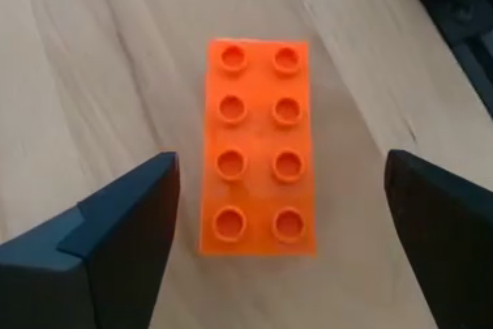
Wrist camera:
Prompt: From the fingertips, how far forward (along the gripper axis) is the orange eight-stud block at column 260, row 146 in cm?
Response: 1.3cm

Prompt: How far is the orange eight-stud block at column 260, row 146 displaced sideways from the gripper fingers in cm?
Response: 0.5cm left

